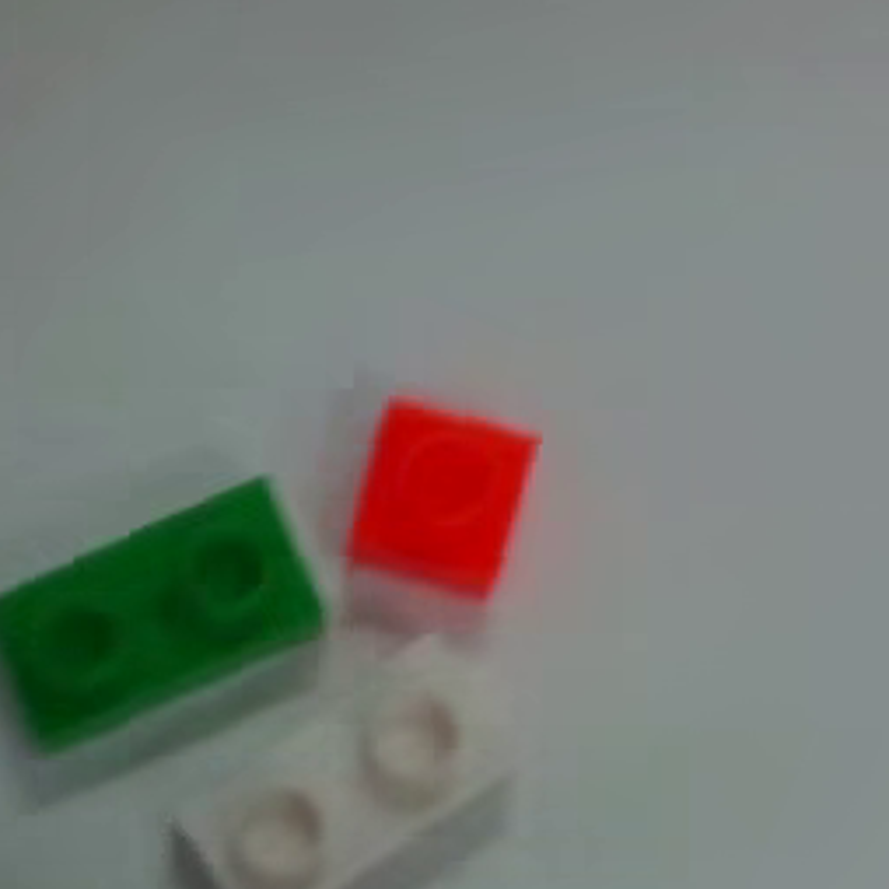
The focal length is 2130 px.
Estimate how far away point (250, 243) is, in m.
0.22
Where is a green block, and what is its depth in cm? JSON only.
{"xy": [208, 589], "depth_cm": 20.8}
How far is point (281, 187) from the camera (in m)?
0.22
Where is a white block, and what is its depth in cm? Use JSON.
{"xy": [418, 747], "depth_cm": 20.5}
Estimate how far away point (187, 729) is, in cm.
21.6
